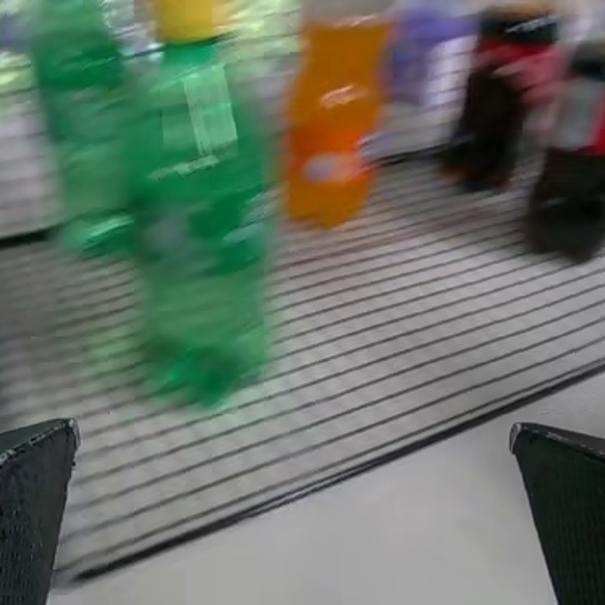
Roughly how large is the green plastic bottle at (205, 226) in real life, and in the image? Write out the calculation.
Actual size: about 13.9 cm
Edges: (205, 41), (205, 405)
Size in pixels = 405 - 41 = 364 px
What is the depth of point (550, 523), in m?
0.092
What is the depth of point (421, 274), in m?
0.363
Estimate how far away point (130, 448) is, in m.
0.258
